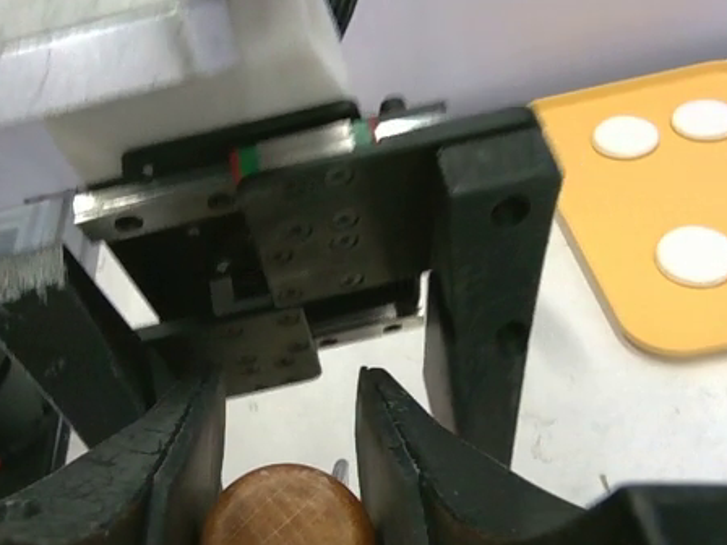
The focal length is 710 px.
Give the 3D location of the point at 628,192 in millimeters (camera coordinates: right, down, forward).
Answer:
(213, -64, 590)

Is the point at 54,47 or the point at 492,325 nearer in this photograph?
the point at 54,47

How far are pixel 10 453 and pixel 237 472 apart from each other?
16.7 cm

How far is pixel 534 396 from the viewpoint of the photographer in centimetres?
47.0

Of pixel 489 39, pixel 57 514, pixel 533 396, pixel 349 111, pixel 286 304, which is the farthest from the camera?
pixel 489 39

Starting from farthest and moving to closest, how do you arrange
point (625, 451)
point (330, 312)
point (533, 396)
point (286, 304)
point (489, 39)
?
point (489, 39)
point (533, 396)
point (625, 451)
point (330, 312)
point (286, 304)

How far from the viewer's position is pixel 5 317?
0.425ft

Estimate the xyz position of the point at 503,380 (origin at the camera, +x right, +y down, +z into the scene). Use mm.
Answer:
(31, 24, 159)

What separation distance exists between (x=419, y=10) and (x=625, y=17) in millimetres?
197

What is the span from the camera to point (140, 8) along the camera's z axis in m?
0.09

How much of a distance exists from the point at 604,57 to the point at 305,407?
0.46 metres

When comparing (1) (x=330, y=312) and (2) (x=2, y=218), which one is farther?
(2) (x=2, y=218)

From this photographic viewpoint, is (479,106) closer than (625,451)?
No

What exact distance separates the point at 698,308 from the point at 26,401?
18.36 inches

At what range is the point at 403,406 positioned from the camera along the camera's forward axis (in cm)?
11.7

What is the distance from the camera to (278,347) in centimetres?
19.2

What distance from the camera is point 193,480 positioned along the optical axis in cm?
10.2

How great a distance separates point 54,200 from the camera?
706 millimetres

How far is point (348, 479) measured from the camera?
44.4 cm

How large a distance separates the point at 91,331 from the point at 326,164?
0.06 meters

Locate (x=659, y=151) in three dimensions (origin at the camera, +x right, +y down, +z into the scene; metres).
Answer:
(0.249, -0.102, 0.621)

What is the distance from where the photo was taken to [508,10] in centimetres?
65.7

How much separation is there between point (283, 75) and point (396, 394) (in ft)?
0.20
